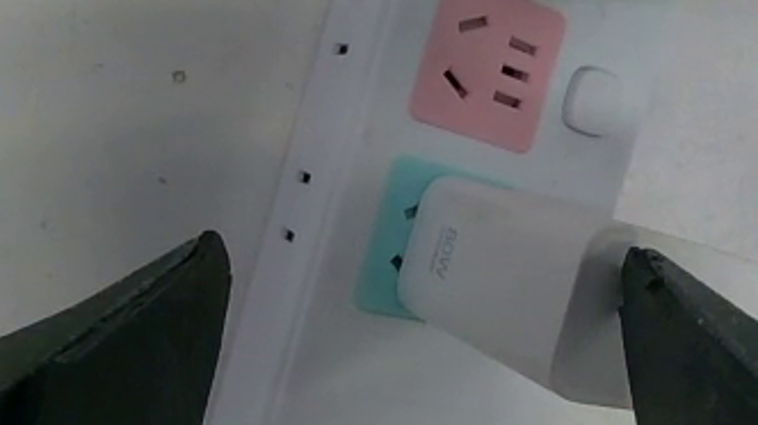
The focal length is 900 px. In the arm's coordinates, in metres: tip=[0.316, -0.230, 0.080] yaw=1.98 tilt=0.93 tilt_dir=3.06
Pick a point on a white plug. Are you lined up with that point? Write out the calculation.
White plug: at (512, 273)
Going straight down, the gripper lands at: (308, 223)
Gap right in the picture ≈ 0.019 m
Gap up in the picture ≈ -0.004 m
Picture right, in the arm's axes = (cos(yaw), sin(yaw)) = (cos(1.98), sin(1.98)) = (-0.398, 0.917)
Picture up, in the arm's axes = (-sin(yaw), cos(yaw)) = (-0.917, -0.398)
Move = gap right × picture right + gap up × picture up = 0.019 × (-0.398, 0.917) + (-0.004) × (-0.917, -0.398) = (-0.004, 0.019) m
New position = tip + move = (0.316, -0.230) + (-0.004, 0.019) = (0.312, -0.211) m
Distance to move = √((-0.004)² + 0.019²) = 0.019 m
Lined up (within 0.02 m)? 0.019 < 0.02, so yes
